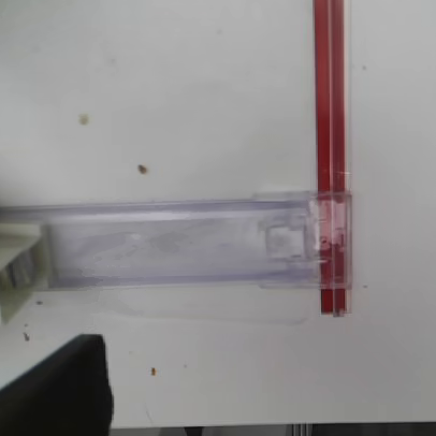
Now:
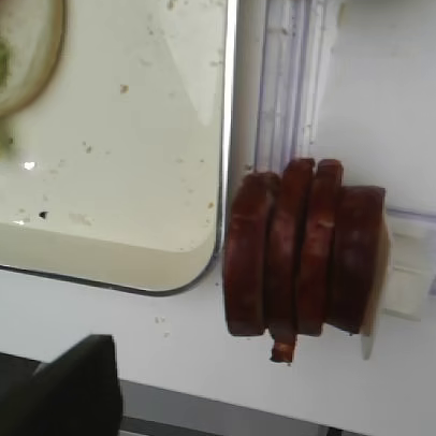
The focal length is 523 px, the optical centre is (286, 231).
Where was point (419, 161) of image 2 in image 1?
[18, 155]
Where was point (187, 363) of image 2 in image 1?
out of view
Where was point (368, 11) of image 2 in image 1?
out of view
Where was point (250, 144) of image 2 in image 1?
out of view
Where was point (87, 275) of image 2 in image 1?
out of view
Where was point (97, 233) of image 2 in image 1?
out of view
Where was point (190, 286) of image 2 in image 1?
out of view
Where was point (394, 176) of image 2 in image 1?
[0, 175]
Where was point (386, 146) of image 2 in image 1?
out of view
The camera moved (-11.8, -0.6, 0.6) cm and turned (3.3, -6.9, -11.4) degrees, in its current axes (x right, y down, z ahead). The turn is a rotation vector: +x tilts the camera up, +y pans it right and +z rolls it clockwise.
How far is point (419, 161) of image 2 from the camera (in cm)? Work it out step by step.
Same point in image 1: (18, 155)
Lens distortion: small
With the camera's turn undone = (18, 155) rotated by (-3.3, 6.9, 11.4) degrees = (111, 146)
Disparity in x = 111 − 419 = -308 px
Pixels from centre = 111 − 286 = -175 px
Depth = (focal length × move right − pixels from centre × move ahead) / disparity = (523 × (-11.8) − (-175) × 0.6) / (-308) = (-6171.4 − (-105)) / (-308) = -6066.4 / (-308) = 19.7 cm
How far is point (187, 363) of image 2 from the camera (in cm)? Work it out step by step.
Same point in image 1: out of view, so can't triangulate
Depth ≈ 24.7 cm
